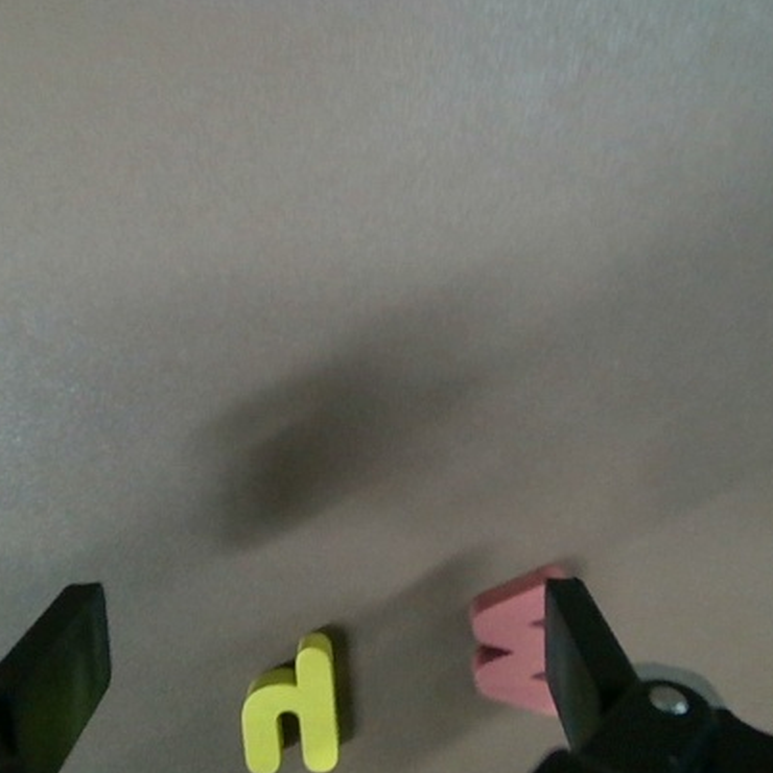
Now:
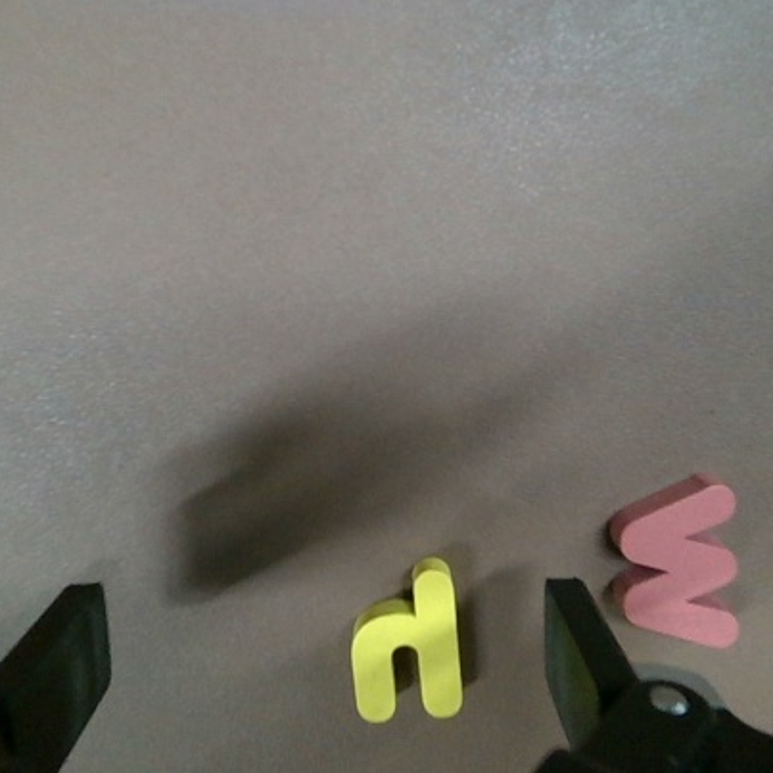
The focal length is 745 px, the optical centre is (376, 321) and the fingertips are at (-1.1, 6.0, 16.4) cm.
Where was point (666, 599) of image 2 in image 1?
[512, 675]
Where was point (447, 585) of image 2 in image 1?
[326, 662]
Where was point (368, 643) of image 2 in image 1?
[256, 707]
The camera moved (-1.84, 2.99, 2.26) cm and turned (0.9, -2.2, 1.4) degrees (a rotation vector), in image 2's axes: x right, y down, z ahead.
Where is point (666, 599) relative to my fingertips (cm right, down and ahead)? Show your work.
Same point in image 1: (512, 675)
Lens distortion: small
With the camera's turn undone = (512, 675) rotated by (-0.9, 2.2, -1.4) degrees = (552, 689)
Parallax in x = 552 - 666 = -114 px
Pixels from centre = 552 - 376 = 176 px
Depth = (focal length * move right - pixels from centre * move ahead) / parallax = (745 * (-1.84) - 176 * 2.26) / (-114) = (-1370.8 - 397.76) / (-114) = -1768.56 / (-114) = 15.5 cm
Right of the camera = (x - centre x) * depth / focal length = (666 - 376) * 15.5 / 745 = 6.0 cm
Down from the camera = (y - centre y) * depth / focal length = (599 - 321) * 15.5 / 745 = 5.8 cm
Offset = (right, down, depth) - fingertips = (6.0, 5.8, 15.5) - (-1.1, 6.0, 16.4) = (7.1, -0.2, -0.9) cm
Would closing now pinch that exact spot? no
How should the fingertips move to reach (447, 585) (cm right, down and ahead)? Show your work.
Same point in image 1: (326, 662)
Lens distortion: small
With the camera's turn undone = (326, 662) rotated by (-0.9, 2.2, -1.4) degrees = (363, 676)
Parallax in y = 676 - 585 = 91 px
Pixels from centre = 676 - 321 = 355 px
Depth = (focal length * move down - pixels from centre * move ahead) / parallax = (745 * 2.99 - 355 * 2.26) / 91 = (2227.55 - 802.3) / 91 = 1425.25 / 91 = 15.7 cm
Right of the camera = (x - centre x) * depth / focal length = (447 - 376) * 15.7 / 745 = 1.5 cm
Down from the camera = (y - centre y) * depth / focal length = (585 - 321) * 15.7 / 745 = 5.6 cm
Offset = (right, down, depth) - fingertips = (1.5, 5.6, 15.7) - (-1.1, 6.0, 16.4) = (2.6, -0.4, -0.7) cm
Would closing now pinch that exact spot? maybe
